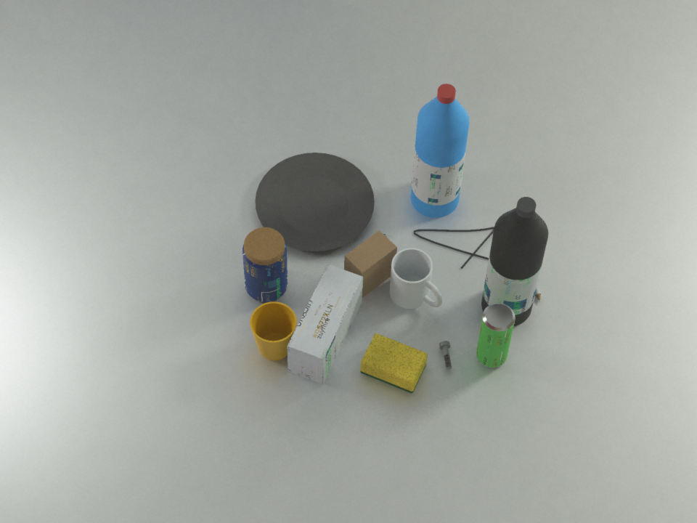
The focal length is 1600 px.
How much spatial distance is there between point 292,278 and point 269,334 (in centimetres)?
12.1

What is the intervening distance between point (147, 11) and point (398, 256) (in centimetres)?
77.5

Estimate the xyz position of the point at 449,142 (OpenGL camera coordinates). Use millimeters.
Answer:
(170, 200, -2686)

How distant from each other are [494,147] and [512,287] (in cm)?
40.4

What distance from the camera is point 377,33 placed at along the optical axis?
122.14 inches

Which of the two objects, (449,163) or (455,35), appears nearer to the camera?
(449,163)

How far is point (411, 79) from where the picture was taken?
3.044 metres

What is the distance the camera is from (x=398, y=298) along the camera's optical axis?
2760 millimetres

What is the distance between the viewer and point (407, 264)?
2.779 m

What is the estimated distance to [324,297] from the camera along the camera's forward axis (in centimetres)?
268.4

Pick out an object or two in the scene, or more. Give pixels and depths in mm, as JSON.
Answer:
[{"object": "bottle", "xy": [515, 259], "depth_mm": 2578}]

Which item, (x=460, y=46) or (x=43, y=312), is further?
(x=460, y=46)

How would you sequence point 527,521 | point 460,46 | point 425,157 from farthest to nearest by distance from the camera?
point 460,46 → point 425,157 → point 527,521

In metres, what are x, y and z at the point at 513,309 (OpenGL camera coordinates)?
(0.279, -0.080, -2.710)

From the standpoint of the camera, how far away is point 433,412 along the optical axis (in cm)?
267.1

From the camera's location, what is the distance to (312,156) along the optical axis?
2.926 m

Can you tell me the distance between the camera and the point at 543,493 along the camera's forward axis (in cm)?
259.8

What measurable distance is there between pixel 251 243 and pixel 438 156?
1.146 feet
